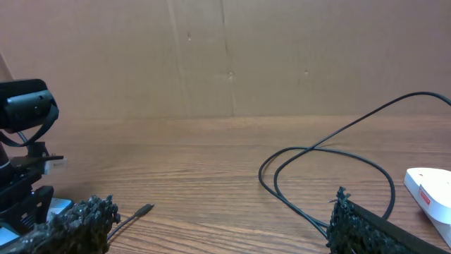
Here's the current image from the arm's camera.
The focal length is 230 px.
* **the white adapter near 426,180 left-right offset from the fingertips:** right: 27.2 cm
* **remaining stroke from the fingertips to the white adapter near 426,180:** 17.7 cm
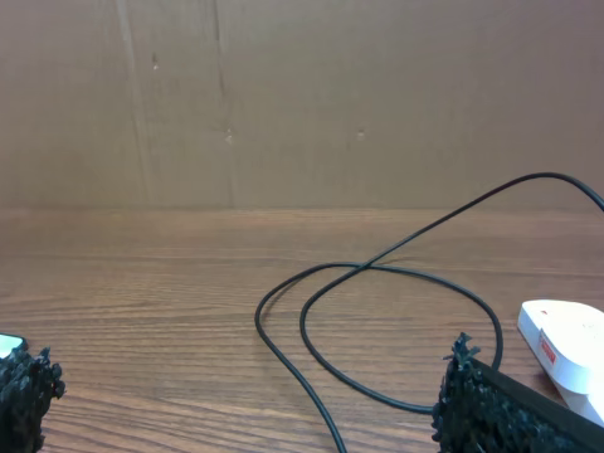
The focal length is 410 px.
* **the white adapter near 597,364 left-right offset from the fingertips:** right: 22.1 cm
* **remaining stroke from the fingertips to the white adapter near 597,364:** 12.7 cm
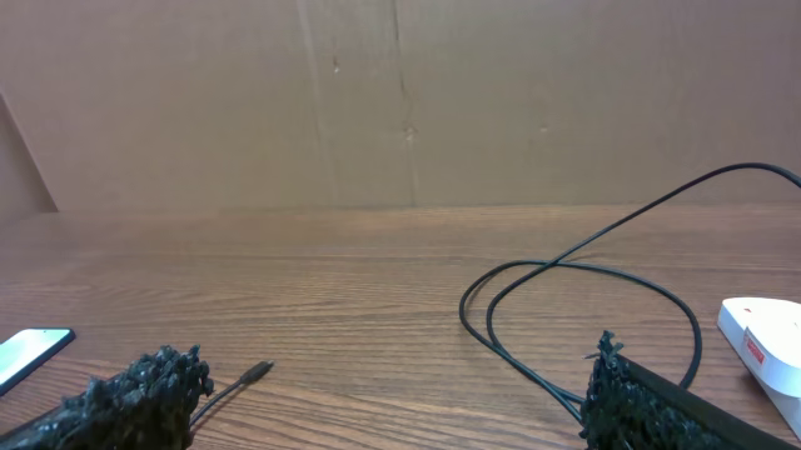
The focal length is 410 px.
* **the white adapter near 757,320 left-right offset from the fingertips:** right: 27.4 cm
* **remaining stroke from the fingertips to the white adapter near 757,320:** 17.8 cm
